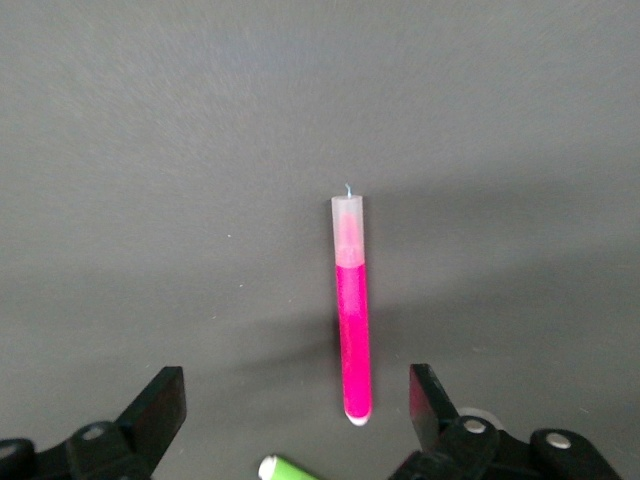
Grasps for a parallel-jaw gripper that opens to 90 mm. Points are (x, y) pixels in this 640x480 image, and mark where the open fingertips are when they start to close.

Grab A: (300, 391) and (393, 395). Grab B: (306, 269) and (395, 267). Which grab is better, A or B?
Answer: B

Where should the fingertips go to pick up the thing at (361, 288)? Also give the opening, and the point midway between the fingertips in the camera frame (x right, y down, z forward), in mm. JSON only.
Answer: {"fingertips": [[319, 316], [385, 312]], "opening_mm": 38, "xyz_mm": [16, 40, 221]}

